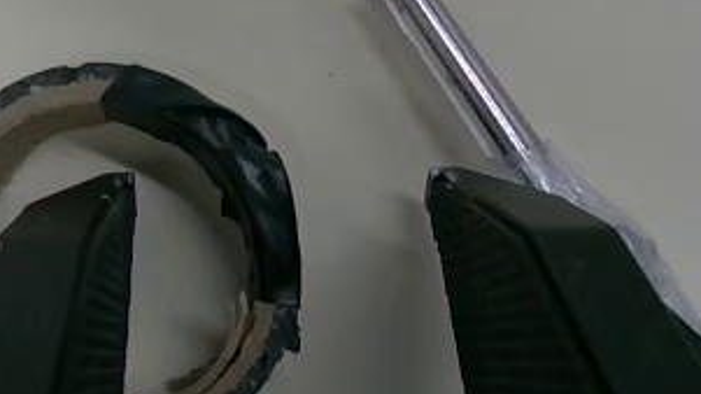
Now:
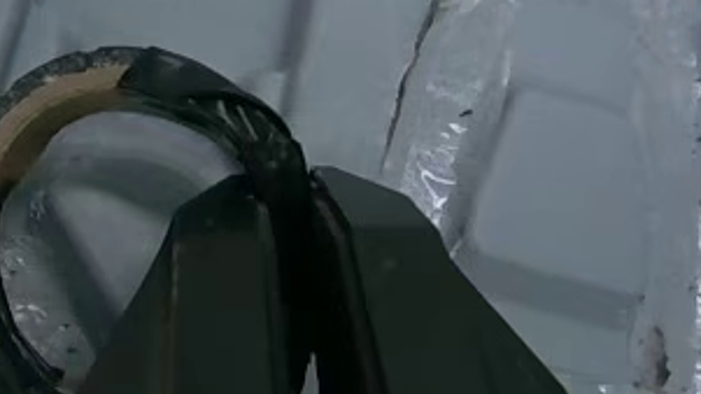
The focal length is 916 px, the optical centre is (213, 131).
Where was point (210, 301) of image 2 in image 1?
on the gripper
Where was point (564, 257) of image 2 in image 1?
out of view
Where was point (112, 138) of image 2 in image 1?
moved
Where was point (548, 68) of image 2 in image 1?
out of view
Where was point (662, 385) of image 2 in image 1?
out of view
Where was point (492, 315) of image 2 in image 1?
on the gripper
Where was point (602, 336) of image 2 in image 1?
out of view
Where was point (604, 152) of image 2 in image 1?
out of view
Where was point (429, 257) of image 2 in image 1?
on the gripper
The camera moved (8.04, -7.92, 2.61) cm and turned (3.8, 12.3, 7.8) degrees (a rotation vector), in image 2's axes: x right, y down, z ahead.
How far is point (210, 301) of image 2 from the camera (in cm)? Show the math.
Match in image 1: it moves with the camera, so can't triangulate
Depth by eye ≈ 7.2 cm
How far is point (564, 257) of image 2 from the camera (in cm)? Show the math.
Match in image 1: out of view, so can't triangulate
Depth by eye ≈ 11.9 cm
